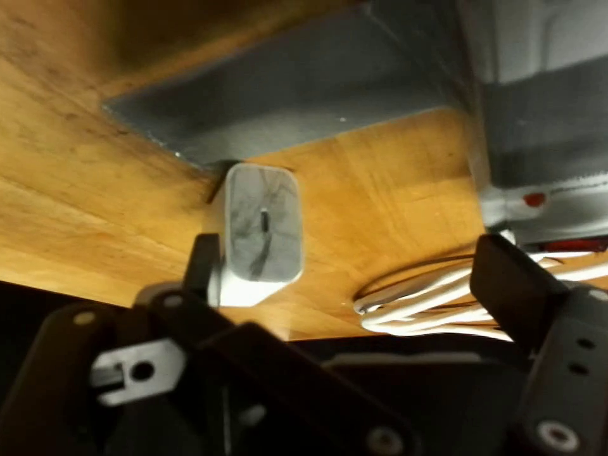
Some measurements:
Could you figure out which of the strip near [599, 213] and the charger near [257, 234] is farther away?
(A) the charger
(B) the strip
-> A
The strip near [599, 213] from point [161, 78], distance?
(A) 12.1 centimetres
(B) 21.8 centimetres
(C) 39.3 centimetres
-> A
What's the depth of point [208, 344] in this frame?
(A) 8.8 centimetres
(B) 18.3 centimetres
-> A
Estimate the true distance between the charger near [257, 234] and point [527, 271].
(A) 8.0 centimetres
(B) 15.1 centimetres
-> A
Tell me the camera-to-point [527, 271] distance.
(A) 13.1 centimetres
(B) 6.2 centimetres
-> A
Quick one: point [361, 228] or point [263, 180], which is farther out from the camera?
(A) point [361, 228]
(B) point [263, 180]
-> A
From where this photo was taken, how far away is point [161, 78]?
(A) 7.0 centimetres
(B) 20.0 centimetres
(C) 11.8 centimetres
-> C
